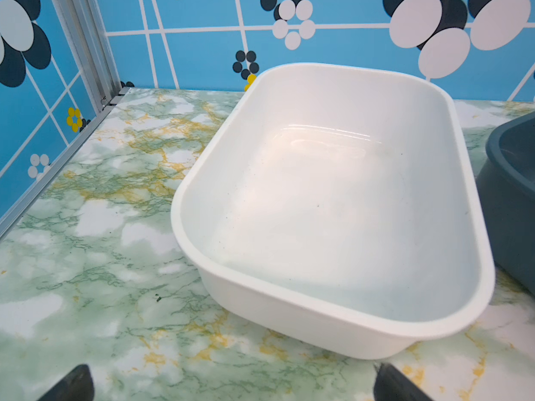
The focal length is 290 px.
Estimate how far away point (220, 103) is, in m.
0.381
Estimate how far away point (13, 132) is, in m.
0.326
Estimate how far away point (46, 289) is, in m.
0.211
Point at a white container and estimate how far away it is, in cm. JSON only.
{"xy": [329, 225], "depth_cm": 23.0}
